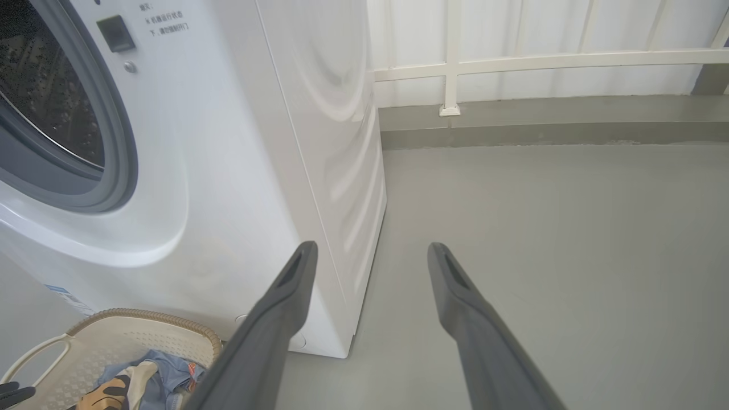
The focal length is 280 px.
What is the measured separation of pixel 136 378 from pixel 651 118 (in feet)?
4.730

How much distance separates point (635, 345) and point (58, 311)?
3.893ft

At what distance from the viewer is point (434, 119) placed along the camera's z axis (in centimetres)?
106.5

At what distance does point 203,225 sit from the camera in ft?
0.960

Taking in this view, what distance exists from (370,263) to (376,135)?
286 millimetres

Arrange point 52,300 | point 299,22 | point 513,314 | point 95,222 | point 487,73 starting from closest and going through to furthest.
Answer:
1. point 299,22
2. point 95,222
3. point 513,314
4. point 52,300
5. point 487,73

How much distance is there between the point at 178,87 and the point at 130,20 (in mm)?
58

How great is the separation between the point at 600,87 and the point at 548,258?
34.75 inches

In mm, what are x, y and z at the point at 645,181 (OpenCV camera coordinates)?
(760, -119, 715)

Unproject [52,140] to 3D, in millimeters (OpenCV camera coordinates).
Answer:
(-472, -131, 408)

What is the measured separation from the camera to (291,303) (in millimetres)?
82

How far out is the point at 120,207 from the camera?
33.8cm

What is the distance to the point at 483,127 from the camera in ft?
3.137

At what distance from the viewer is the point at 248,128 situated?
0.681 feet

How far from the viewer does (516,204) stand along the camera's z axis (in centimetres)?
72.1

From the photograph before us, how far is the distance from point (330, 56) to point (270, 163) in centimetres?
20.0

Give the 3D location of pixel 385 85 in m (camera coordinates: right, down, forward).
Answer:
(0.098, -0.571, 1.131)

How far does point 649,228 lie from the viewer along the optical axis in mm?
588

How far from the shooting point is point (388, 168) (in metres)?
0.964

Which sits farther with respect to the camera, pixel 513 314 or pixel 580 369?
pixel 513 314

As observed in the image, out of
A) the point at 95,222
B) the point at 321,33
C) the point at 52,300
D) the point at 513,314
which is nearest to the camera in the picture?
the point at 321,33

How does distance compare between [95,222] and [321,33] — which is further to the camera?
[95,222]

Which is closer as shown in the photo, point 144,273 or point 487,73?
point 144,273
